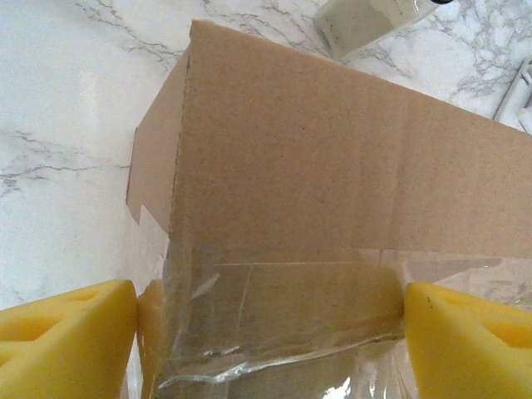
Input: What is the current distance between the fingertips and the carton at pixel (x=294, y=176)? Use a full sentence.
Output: The straight-line distance between the gripper tips and the carton at pixel (x=294, y=176) is 4.3 centimetres.
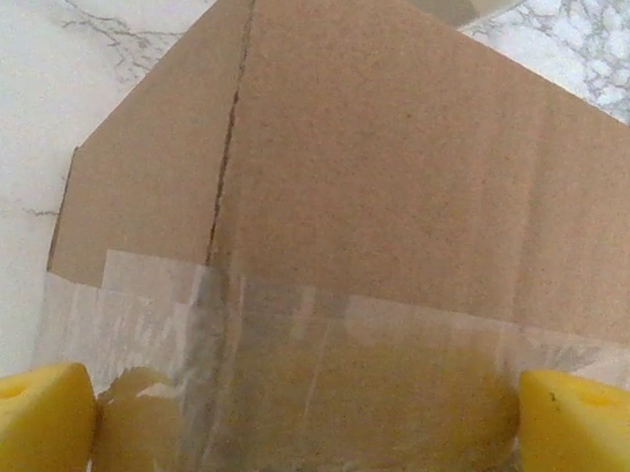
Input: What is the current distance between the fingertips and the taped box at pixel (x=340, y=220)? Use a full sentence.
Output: The straight-line distance between the gripper tips and the taped box at pixel (x=340, y=220) is 3.9 centimetres.
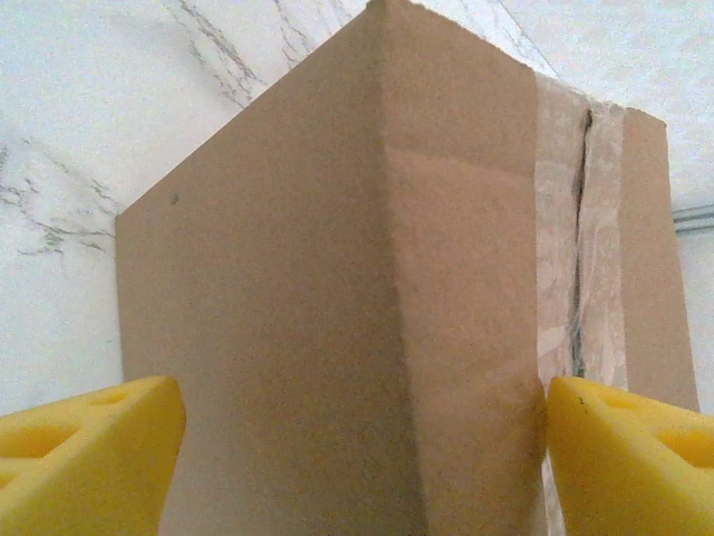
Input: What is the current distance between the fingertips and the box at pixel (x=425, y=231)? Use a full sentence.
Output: The straight-line distance between the gripper tips and the box at pixel (x=425, y=231) is 4.5 centimetres.
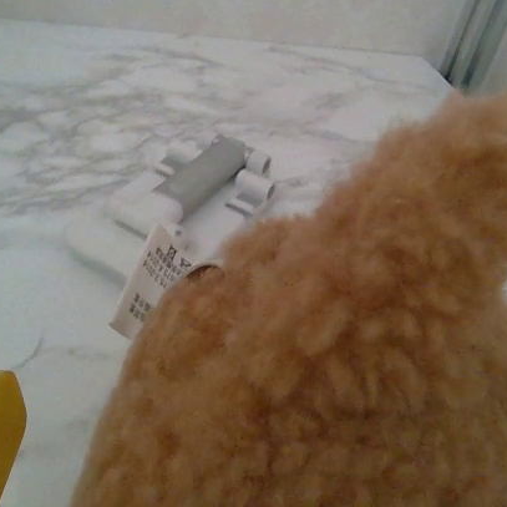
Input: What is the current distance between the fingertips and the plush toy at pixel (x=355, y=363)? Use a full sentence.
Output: The straight-line distance between the gripper tips and the plush toy at pixel (x=355, y=363) is 3.6 centimetres.
